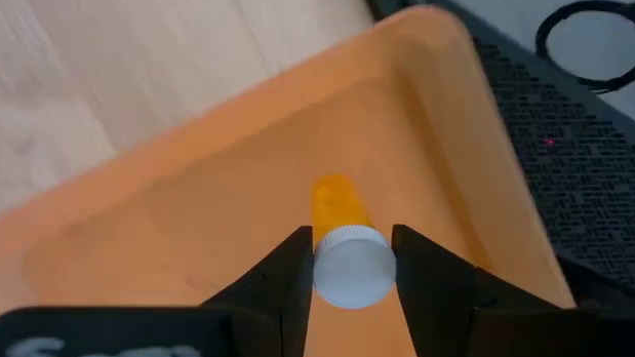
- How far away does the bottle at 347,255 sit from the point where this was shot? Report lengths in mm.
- 98 mm.
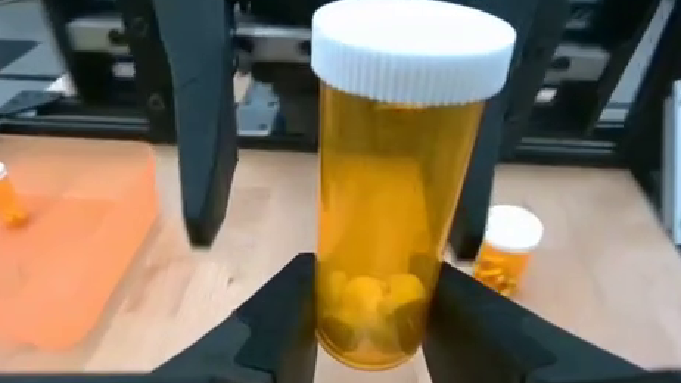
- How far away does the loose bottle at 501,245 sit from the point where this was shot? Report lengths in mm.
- 345 mm.
